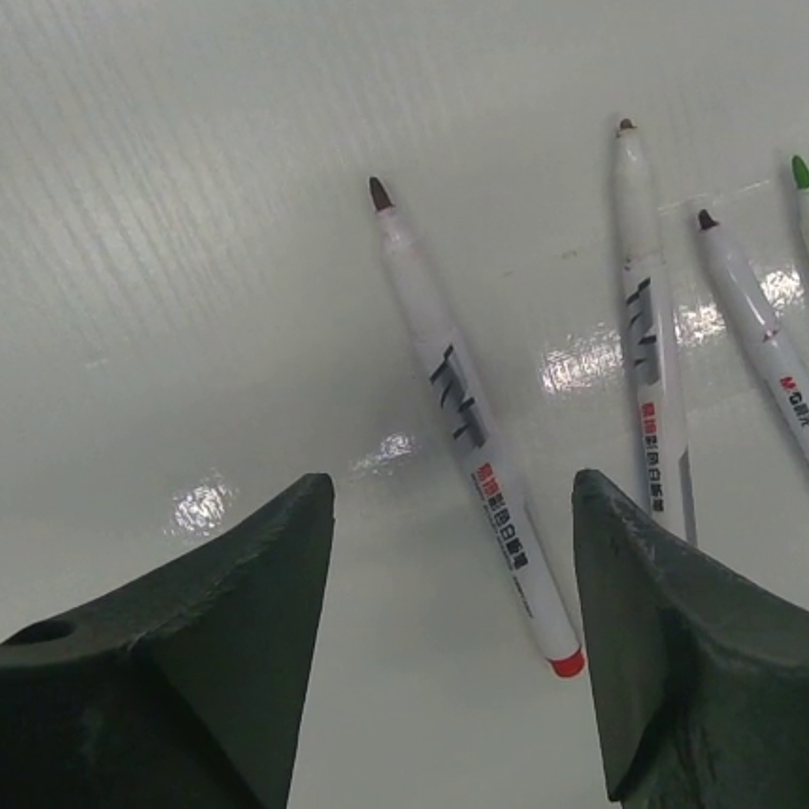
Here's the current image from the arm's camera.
> Would tapping the thin white pen seen at (653, 361) from the left move it closer to the middle of the image?
no
> If you were aiming the camera, would you swing it left or right to put the thin white pen seen at (653, 361) dead centre?
right
